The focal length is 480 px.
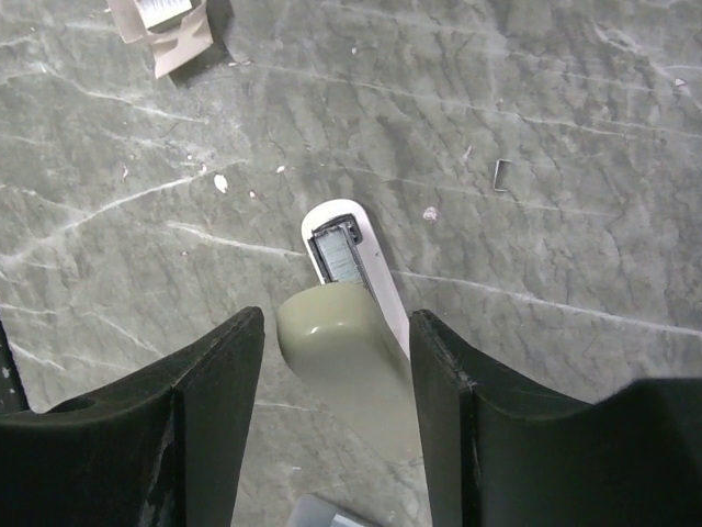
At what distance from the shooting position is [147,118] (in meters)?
0.215

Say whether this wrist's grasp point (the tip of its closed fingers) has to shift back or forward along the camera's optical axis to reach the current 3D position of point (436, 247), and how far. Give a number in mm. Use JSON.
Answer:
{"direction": "forward", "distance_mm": 61}

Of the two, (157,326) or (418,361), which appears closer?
(418,361)

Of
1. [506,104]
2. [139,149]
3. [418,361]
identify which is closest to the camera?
[418,361]

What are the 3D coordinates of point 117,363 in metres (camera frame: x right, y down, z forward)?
(-0.118, 0.051, 0.240)

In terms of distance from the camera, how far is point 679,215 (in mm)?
195

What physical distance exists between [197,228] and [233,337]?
0.389 feet

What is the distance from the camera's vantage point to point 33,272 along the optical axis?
237 mm

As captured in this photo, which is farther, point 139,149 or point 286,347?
point 139,149

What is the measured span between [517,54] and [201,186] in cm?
14.7

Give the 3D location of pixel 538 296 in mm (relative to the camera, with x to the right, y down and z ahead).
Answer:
(82, 15, 208)

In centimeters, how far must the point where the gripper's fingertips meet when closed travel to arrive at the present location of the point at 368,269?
6.8

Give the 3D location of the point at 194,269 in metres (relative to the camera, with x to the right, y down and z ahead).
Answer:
(-0.074, 0.003, 0.226)

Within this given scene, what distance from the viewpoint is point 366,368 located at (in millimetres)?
136

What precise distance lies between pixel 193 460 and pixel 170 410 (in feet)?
0.043

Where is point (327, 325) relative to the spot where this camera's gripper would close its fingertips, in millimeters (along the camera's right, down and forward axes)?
(-1, -2, -23)

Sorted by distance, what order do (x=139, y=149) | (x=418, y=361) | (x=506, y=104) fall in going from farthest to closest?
(x=139, y=149) > (x=506, y=104) > (x=418, y=361)

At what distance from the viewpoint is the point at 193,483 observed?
3.23 inches

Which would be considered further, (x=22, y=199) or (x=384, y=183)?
(x=22, y=199)

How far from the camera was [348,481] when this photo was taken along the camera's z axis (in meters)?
0.237

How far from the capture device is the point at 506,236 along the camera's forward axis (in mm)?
205

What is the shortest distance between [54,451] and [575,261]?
0.202 m

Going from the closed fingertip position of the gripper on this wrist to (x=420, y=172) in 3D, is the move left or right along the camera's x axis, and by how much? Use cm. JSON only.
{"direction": "right", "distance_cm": 3.5}

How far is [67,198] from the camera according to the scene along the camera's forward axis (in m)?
0.227

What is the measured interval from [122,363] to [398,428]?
0.502 ft

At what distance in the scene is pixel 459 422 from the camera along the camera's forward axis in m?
0.075

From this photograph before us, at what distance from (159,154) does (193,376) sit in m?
0.156
